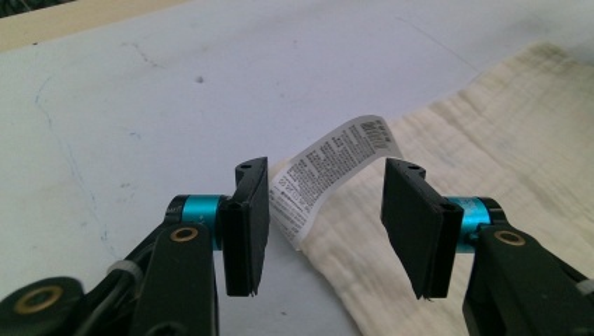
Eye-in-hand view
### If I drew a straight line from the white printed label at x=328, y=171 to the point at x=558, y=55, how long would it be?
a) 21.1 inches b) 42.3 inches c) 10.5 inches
c

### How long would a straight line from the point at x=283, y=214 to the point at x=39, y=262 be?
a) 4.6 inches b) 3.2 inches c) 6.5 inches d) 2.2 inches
a

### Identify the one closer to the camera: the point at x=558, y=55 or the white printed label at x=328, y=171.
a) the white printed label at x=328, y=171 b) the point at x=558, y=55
a

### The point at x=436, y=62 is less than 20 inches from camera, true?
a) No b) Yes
b

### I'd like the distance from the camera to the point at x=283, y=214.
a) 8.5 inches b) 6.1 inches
b

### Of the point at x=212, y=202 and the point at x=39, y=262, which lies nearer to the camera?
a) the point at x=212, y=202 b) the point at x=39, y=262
a

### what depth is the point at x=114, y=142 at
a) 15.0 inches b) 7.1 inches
b

